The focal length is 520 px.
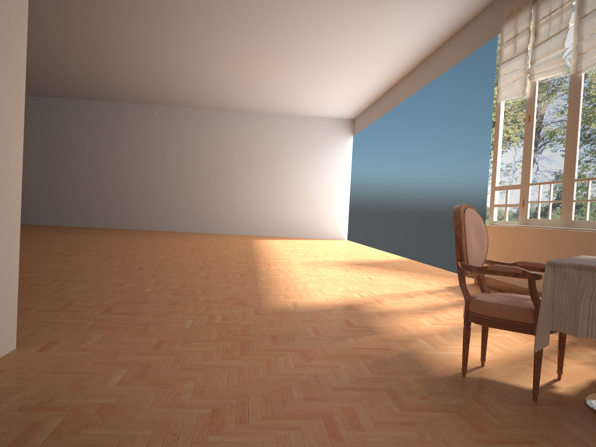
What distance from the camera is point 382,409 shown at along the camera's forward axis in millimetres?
2231

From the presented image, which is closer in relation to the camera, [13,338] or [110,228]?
[13,338]

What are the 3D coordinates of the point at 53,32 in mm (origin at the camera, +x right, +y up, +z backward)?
(-4654, 3755, -9814)

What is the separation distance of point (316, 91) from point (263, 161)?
3983 mm

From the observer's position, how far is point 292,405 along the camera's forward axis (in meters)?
2.22

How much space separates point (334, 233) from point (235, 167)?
391 cm

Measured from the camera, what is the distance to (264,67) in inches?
450

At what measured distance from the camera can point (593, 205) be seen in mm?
4886

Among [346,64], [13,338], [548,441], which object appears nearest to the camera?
[548,441]

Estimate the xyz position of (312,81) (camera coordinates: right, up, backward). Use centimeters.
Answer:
(36, 357, -1246)

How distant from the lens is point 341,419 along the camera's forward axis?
209cm

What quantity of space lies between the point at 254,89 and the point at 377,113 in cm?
335

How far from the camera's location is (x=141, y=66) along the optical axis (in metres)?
11.9

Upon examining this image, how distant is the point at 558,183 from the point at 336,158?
1185cm

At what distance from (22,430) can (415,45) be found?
9.18 meters

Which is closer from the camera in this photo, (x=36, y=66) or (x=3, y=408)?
(x=3, y=408)

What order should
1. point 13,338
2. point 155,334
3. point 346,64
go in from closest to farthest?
point 13,338 → point 155,334 → point 346,64

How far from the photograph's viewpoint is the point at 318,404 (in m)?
2.25

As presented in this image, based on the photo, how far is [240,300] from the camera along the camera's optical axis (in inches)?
186

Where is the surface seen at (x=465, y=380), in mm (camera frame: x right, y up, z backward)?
(873, -789, -2693)

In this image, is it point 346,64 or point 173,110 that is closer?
point 346,64

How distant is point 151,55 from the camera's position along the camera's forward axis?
1096cm

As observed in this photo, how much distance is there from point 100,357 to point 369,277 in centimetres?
475
